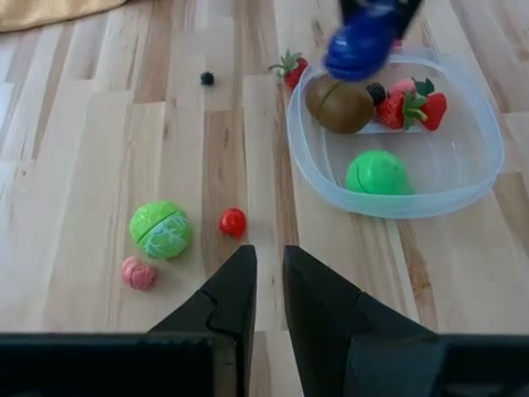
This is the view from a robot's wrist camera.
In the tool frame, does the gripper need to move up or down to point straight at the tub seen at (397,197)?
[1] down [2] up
1
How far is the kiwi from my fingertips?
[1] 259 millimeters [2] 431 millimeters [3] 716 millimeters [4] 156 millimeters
1
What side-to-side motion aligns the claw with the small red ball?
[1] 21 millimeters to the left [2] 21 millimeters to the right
1
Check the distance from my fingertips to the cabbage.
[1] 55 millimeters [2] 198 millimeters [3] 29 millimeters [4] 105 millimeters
2
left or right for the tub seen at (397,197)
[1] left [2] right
2
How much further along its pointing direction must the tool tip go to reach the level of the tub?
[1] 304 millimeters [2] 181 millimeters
2
